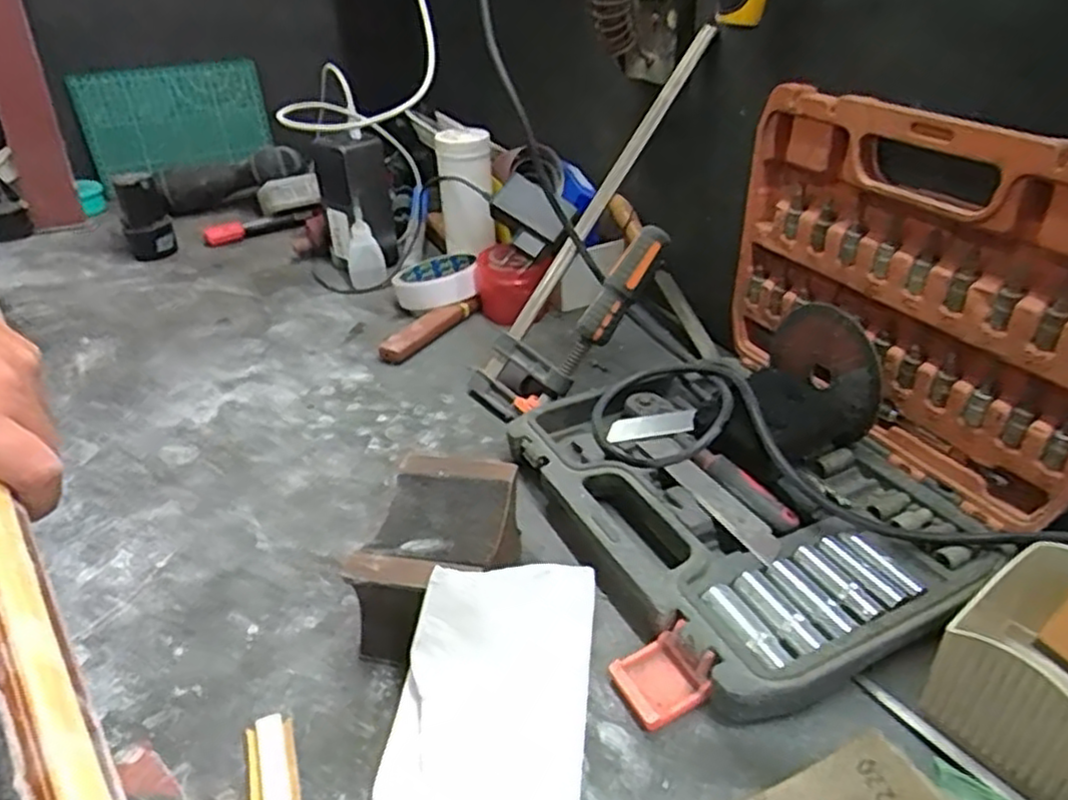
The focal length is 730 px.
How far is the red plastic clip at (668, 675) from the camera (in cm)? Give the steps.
Edges: (627, 707), (712, 651)
Real size ≈ 4.7 cm
Size in the image = sqrt((712 - 627)^2 + (707 - 651)^2) = 102 px
Depth = focal length * real size / size in the image = 730 * 4.7 / 102 = 33.6 cm
